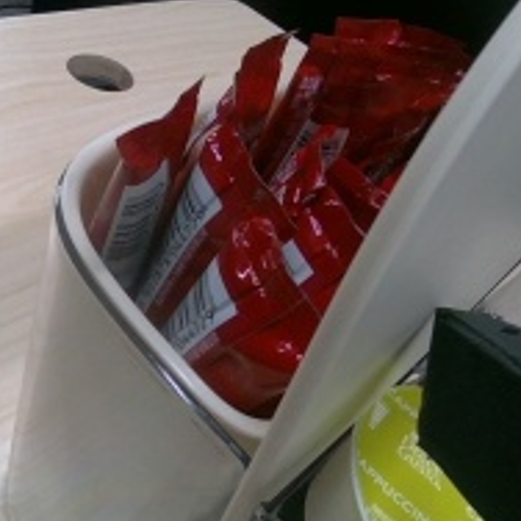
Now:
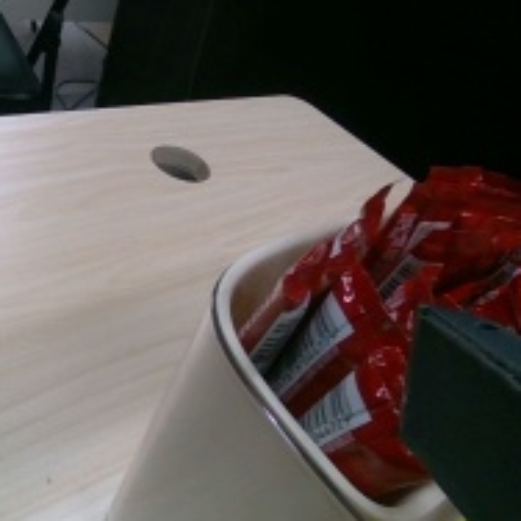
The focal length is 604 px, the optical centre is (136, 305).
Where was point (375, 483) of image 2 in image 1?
[248, 392]
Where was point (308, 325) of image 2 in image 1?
[175, 209]
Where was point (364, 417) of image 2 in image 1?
[229, 310]
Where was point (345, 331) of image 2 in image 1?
[212, 207]
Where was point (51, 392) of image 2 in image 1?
out of view
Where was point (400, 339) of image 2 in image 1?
[273, 211]
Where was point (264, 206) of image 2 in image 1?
hidden
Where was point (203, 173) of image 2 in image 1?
[126, 82]
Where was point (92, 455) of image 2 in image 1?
out of view
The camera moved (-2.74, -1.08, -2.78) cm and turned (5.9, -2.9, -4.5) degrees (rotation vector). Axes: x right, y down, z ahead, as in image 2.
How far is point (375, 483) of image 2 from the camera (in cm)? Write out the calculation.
Same point in image 1: (248, 392)
Lens distortion: small
With the camera's turn undone = (248, 392) rotated by (-5.9, 2.9, 4.5) degrees = (273, 468)
Disparity in x = 273 − 375 = -102 px
Pixels from centre = 273 − 136 = 137 px
Depth = (focal length × move right − pixels from centre × move ahead) ÷ disparity = (604 × (-2.74) − 137 × (-2.78)) ÷ (-102) = (-1654.96 − (-380.86)) ÷ (-102) = -1274.1 ÷ (-102) = 12.5 cm
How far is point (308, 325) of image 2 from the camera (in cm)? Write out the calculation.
Same point in image 1: (175, 209)
Lens distortion: small
With the camera's turn undone = (175, 209) rotated by (-5.9, 2.9, 4.5) degrees = (210, 276)
Disparity in x = 210 − 308 = -98 px
Pixels from centre = 210 − 136 = 74 px
Depth = (focal length × move right − pixels from centre × move ahead) ÷ disparity = (604 × (-2.74) − 74 × (-2.78)) ÷ (-98) = (-1654.96 − (-205.72)) ÷ (-98) = -1449.24 ÷ (-98) = 14.8 cm
